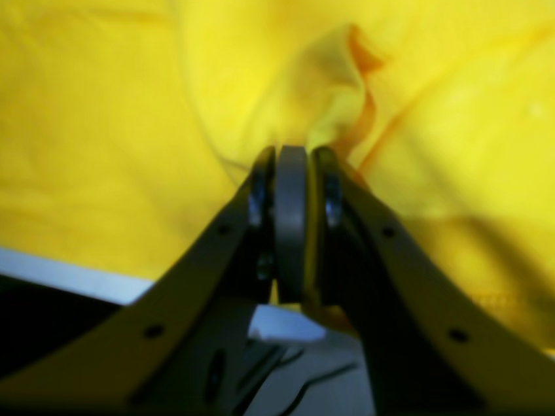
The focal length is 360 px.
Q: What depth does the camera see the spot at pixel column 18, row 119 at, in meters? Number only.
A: 0.233
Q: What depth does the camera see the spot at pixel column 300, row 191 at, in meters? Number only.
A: 0.092
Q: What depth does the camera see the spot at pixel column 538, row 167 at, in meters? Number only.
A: 0.117
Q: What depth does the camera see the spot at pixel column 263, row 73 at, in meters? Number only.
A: 0.155
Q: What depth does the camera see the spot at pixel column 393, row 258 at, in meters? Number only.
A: 0.073
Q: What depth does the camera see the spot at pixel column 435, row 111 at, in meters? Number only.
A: 0.125
